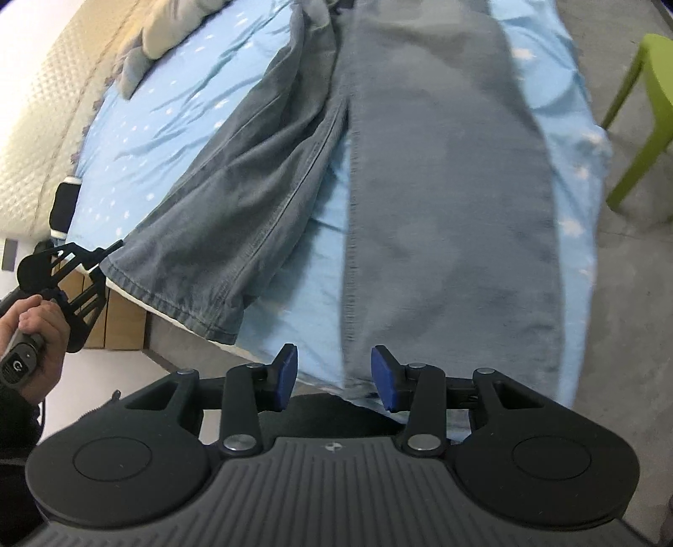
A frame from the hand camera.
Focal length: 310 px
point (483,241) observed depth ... 23.2 cm
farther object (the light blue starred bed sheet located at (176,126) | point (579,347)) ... the light blue starred bed sheet located at (176,126)
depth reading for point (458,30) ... 22.8 cm
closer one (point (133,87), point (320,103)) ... point (320,103)
